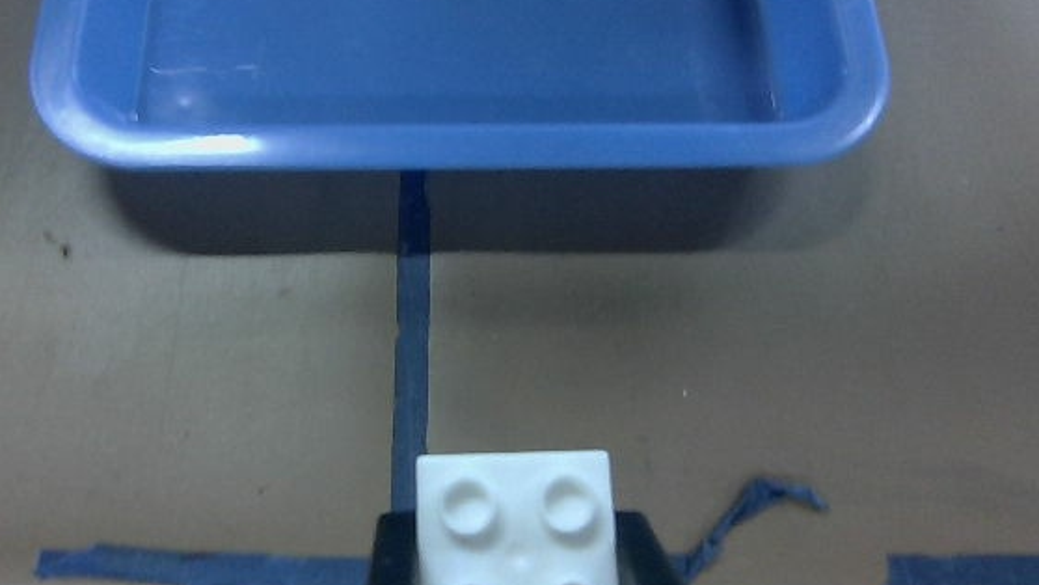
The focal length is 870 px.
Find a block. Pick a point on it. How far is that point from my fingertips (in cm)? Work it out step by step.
Where the fingertips would meet: pixel (512, 567), depth: about 16.0 cm
Block: pixel (512, 526), depth: about 14.1 cm
Ahead = object depth - fingertip depth = 14.1 - 16.0 = -1.9 cm
Right of the fingertips: about -0.1 cm
Down from the fingertips: about -1.4 cm
Total distance = sqrt(ahead^2 + right^2 + down^2) = sqrt((-1.9)^2 + (-0.1)^2 + (-1.4)^2) = 2.4 cm
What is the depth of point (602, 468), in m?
0.142
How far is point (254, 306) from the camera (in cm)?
26.8
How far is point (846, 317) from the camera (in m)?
0.271
